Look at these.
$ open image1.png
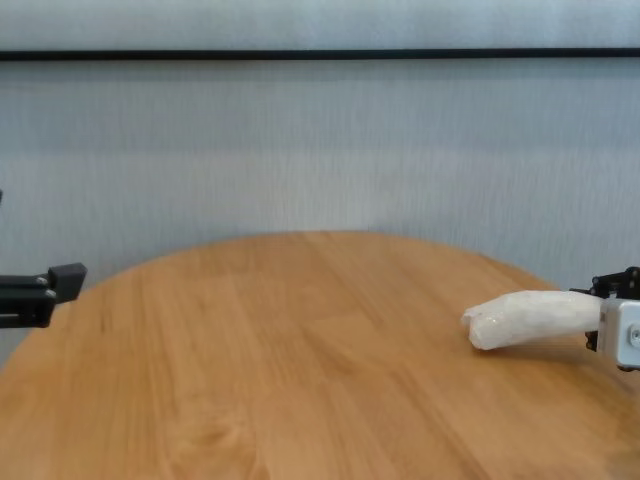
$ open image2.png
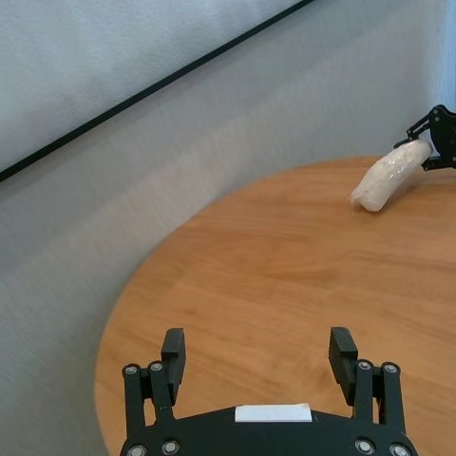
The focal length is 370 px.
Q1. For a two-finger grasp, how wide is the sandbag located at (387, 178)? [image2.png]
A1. 46 mm wide.

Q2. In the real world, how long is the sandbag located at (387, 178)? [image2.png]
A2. About 126 mm.

